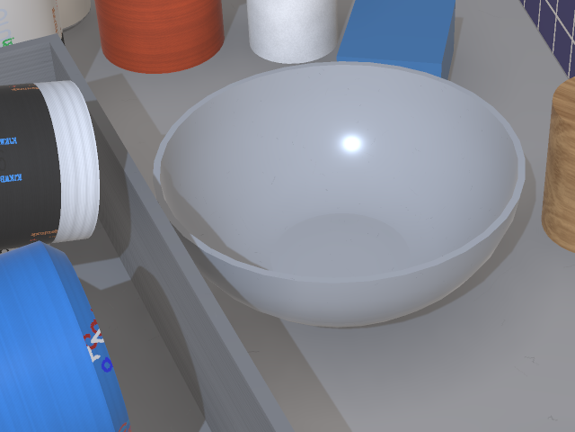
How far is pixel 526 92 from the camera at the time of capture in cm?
70.9

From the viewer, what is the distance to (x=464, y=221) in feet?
1.971

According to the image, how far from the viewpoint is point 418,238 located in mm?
611

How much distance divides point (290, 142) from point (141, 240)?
11.7cm

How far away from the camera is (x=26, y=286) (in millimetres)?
421

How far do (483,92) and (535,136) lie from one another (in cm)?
4.7

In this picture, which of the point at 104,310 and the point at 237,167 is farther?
the point at 237,167

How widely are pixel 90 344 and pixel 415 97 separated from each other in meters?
0.261

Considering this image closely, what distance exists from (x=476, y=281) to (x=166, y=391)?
14.7 cm

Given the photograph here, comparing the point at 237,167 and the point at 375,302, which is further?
the point at 237,167

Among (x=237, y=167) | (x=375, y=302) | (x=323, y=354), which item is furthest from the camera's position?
(x=237, y=167)

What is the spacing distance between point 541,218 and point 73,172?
232 mm

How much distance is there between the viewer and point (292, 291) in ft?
1.700

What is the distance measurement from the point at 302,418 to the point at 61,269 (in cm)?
14.6

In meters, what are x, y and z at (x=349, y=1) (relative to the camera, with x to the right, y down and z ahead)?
(0.036, -0.126, 0.792)

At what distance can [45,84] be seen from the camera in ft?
1.721

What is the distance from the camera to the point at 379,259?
1.976 feet

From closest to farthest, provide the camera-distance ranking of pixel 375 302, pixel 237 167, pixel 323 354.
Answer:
1. pixel 375 302
2. pixel 323 354
3. pixel 237 167

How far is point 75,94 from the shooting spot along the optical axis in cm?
51.8

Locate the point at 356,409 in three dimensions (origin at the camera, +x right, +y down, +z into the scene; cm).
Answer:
(2.7, 7.7, 53.7)

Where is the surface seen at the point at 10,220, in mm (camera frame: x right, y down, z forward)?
(-103, 2, 503)

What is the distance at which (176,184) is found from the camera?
1.943 feet
